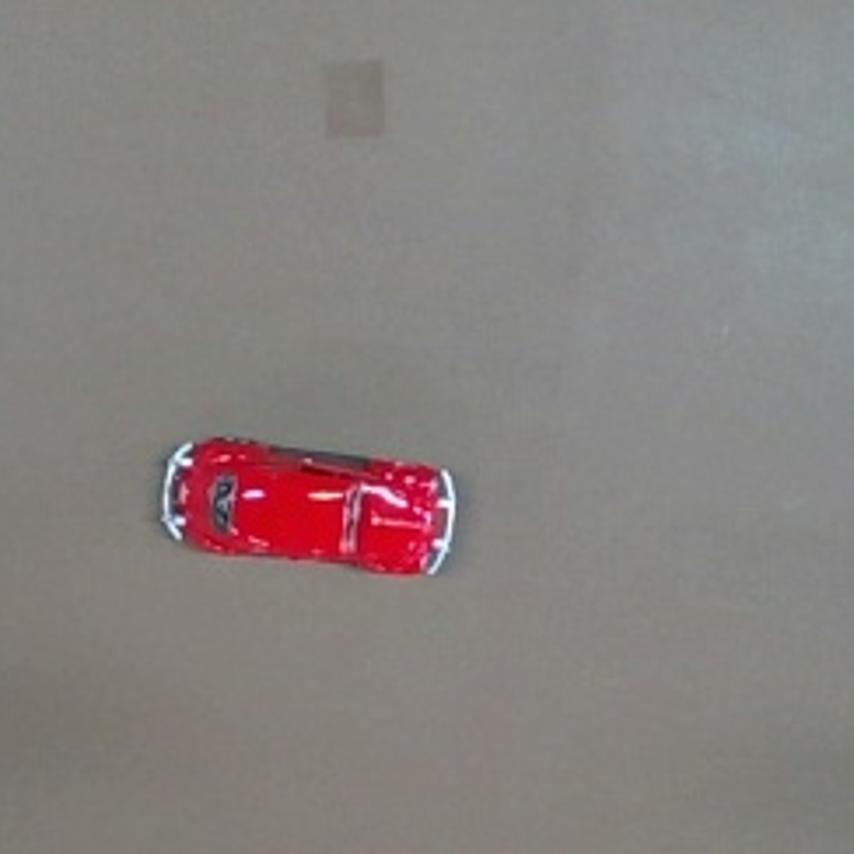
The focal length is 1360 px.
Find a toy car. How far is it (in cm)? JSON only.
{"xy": [236, 498], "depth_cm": 53.2}
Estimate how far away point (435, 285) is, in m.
0.547
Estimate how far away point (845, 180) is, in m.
0.542
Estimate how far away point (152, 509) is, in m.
0.559
